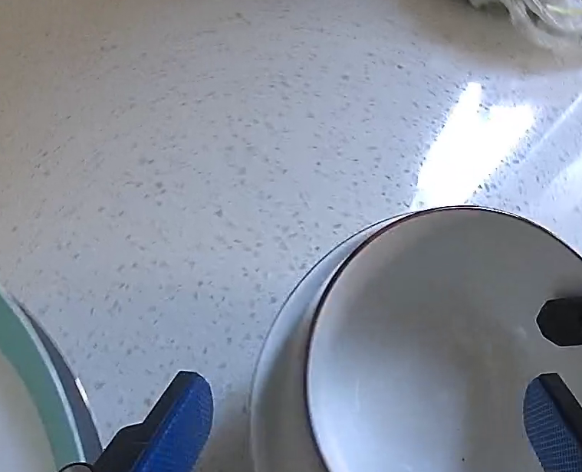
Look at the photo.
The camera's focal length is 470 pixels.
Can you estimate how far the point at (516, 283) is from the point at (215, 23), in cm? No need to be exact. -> Around 28 cm.
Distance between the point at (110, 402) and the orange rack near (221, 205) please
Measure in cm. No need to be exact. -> I can't see the orange rack here.
